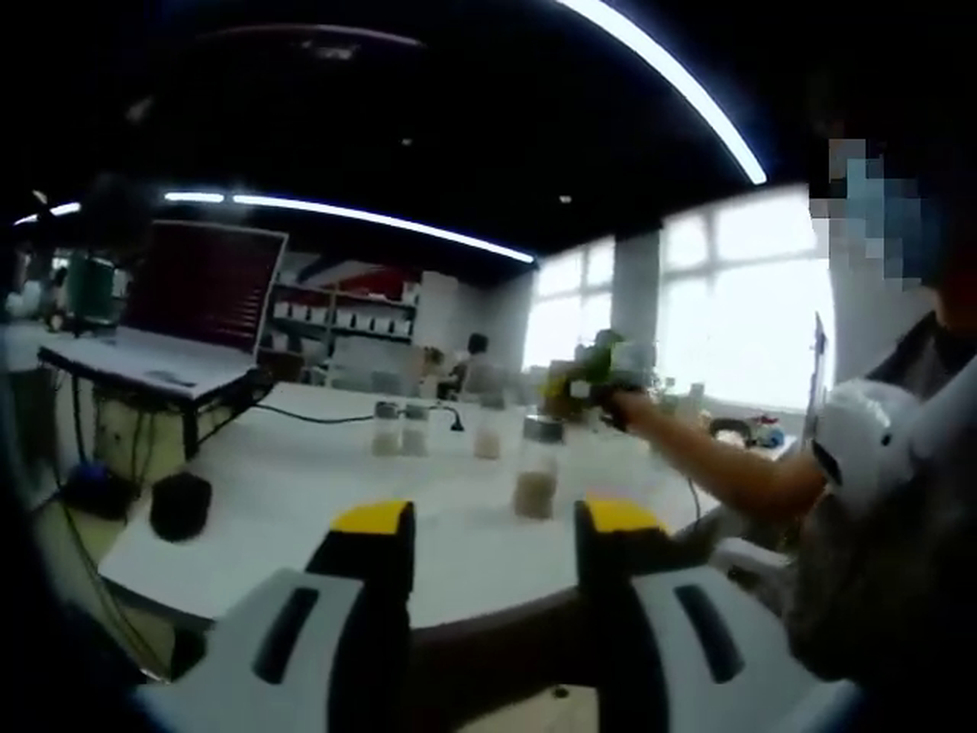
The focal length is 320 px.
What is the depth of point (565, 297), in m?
4.141
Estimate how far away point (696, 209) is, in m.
2.390
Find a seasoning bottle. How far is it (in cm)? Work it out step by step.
Location: (541, 451)
Endpoints: (519, 464), (557, 470)
Apparent size = sqrt((557 - 519)**2 + (470 - 464)**2) = 38 px
Real size ~ 4.7 cm
Depth = focal length * real size / apparent size = 320 * 4.7 / 38 = 39.6 cm
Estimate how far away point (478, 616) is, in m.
0.174
